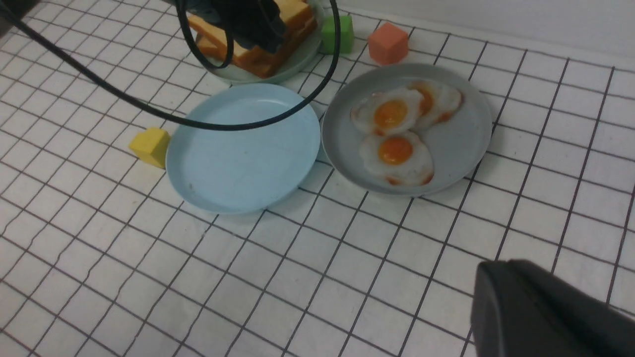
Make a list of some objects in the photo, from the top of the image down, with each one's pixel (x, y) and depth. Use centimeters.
- green block: [328, 29], 57.9 cm
- red block: [388, 44], 55.0 cm
- pale green plate: [307, 51], 61.0 cm
- fried egg: [441, 100], 52.2 cm
- fried egg: [396, 111], 50.7 cm
- gray plate: [457, 146], 49.6 cm
- yellow block: [151, 146], 53.4 cm
- fried egg: [402, 158], 49.4 cm
- light blue plate: [249, 170], 53.2 cm

